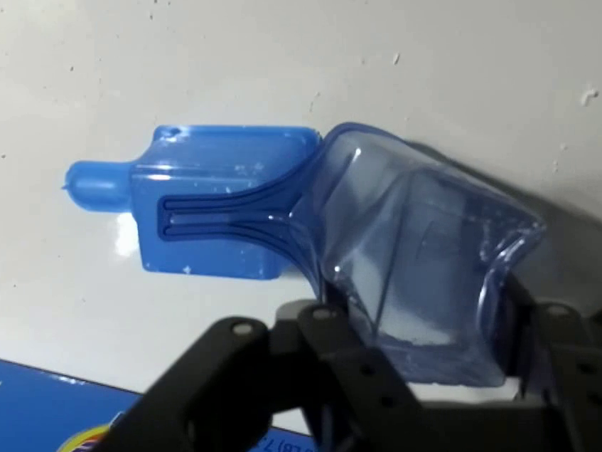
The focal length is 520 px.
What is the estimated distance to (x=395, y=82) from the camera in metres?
0.21

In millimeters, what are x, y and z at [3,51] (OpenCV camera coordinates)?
(-137, -80, 244)

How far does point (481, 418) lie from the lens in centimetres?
9.2

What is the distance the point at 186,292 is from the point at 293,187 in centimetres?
10.8

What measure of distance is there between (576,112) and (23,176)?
256 mm

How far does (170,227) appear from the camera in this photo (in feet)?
0.67

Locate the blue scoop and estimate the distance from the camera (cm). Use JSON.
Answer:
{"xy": [242, 156], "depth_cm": 20.5}

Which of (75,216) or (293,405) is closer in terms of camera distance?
(293,405)

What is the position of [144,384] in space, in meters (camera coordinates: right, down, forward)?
(-0.089, 0.090, 0.299)

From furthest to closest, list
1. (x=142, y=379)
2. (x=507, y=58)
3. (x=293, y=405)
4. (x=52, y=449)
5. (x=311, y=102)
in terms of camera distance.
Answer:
(x=142, y=379) > (x=52, y=449) > (x=311, y=102) > (x=507, y=58) > (x=293, y=405)

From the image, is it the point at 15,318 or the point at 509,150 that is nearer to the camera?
the point at 509,150

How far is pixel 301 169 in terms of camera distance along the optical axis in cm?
19.6

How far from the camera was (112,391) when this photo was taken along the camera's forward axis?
300 mm

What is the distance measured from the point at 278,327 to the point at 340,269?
24 mm

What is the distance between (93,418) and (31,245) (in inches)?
3.82

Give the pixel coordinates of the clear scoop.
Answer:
(413, 263)

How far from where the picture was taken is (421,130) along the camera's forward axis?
0.21m

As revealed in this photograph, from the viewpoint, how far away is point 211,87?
22.8cm

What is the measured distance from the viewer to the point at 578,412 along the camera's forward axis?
83 millimetres
